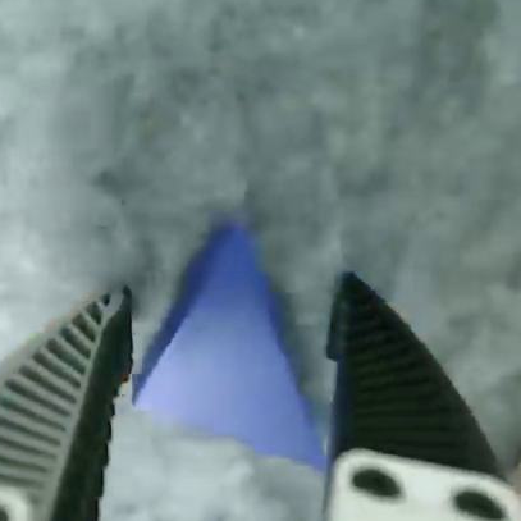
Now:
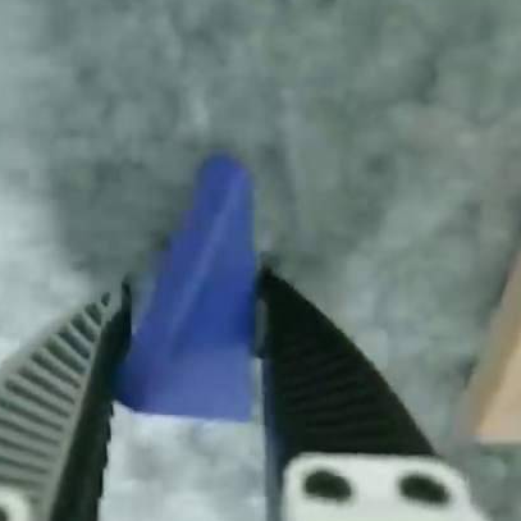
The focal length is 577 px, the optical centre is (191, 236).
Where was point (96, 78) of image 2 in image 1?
[257, 200]
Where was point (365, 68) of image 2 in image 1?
[475, 247]
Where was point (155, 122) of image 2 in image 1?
[291, 245]
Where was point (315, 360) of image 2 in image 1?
on the gripper
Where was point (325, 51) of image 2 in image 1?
[448, 226]
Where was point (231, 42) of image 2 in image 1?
[376, 200]
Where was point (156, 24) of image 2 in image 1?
[322, 172]
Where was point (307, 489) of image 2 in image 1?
on the gripper
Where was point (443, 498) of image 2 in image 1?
on the gripper
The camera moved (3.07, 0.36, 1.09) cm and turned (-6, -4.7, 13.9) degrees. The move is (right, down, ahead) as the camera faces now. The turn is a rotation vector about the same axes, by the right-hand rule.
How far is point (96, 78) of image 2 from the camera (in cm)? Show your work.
Same point in image 1: (257, 200)
Lens distortion: small
With the camera's turn undone = (257, 200) rotated by (6, 4.7, -13.9) degrees = (288, 117)
Disparity in x = 288 - 96 = 192 px
Pixels from centre = 288 - 191 = 97 px
Depth = (focal length × move right - pixels from centre × move ahead) / disparity = (577 × 3.07 - 97 × 1.09) / 192 = (1771.39 - 105.73) / 192 = 1665.66 / 192 = 8.7 cm
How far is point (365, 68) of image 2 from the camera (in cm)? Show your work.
Same point in image 1: (475, 247)
Lens distortion: small
With the camera's turn undone = (475, 247) rotated by (6, 4.7, -13.9) degrees = (526, 108)
Disparity in x = 526 - 365 = 161 px
Pixels from centre = 526 - 191 = 335 px
Depth = (focal length × move right - pixels from centre × move ahead) / disparity = (577 × 3.07 - 335 × 1.09) / 161 = (1771.39 - 365.15) / 161 = 1406.24 / 161 = 8.7 cm
